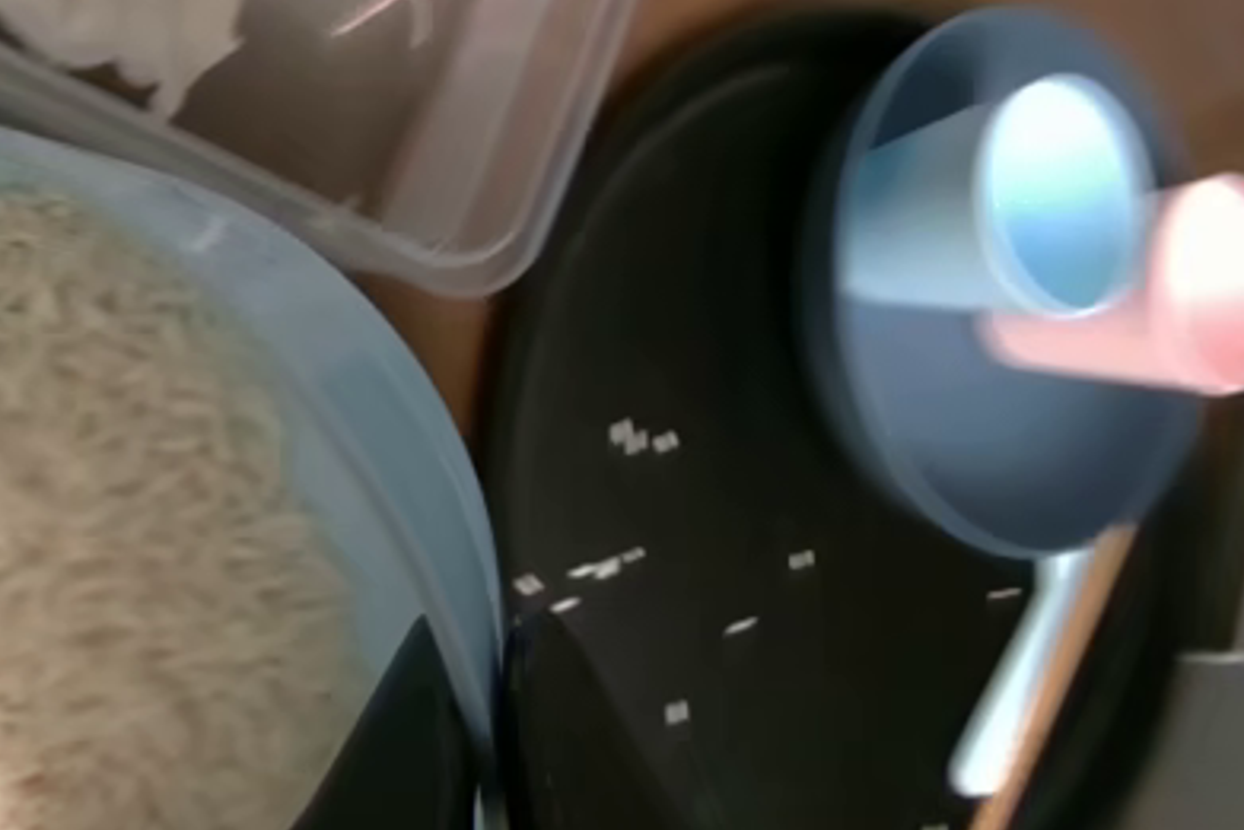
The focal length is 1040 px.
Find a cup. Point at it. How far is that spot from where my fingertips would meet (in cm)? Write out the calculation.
Where the fingertips would meet: at (481, 663), depth ~ 9.5 cm
Cup: at (997, 201), depth ~ 31.6 cm
Ahead = object depth - fingertip depth = 31.6 - 9.5 = 22.1 cm
Right of the fingertips ~ 15.6 cm
Down from the fingertips ~ -6.3 cm
Straight-line distance = sqrt(ahead**2 + right**2 + down**2) = sqrt(22.1**2 + 15.6**2 + (-6.3)**2) = 27.8 cm
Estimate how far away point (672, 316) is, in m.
0.361
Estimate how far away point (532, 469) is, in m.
0.331
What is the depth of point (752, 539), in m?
0.370
